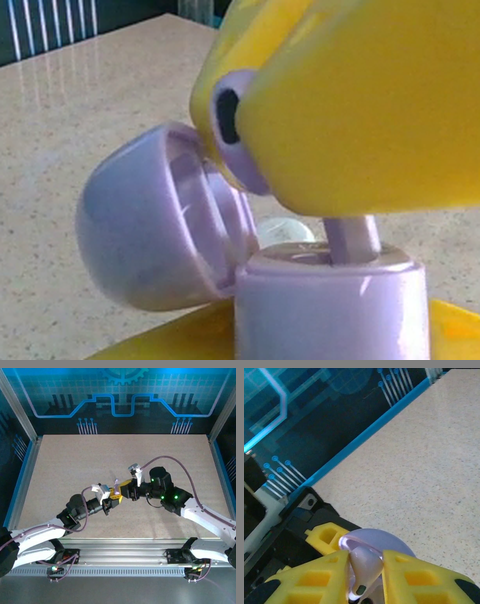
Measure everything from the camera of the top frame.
Query: Where along the depth axis is the domed lid at (160, 221), counting from the camera?
[A] 5.9 cm
[B] 3.3 cm
[C] 10.7 cm
Result: [A]
Query: How wide is the domed lid at (160, 221) from the gripper's point of view?
[A] 3.0 cm
[B] 1.7 cm
Result: [B]
Query: what depth is the earbud at (354, 235) at
[A] 6.5 cm
[B] 14.0 cm
Result: [A]
